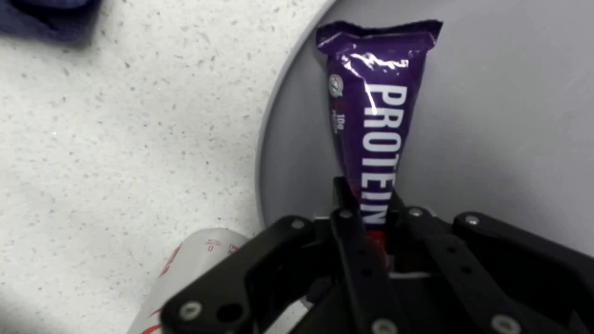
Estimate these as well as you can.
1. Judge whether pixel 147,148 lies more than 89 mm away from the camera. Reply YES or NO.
YES
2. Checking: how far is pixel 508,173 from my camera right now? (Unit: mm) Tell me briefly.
Around 179 mm.
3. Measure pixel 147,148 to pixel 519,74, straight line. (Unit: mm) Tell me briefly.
Just about 193 mm.
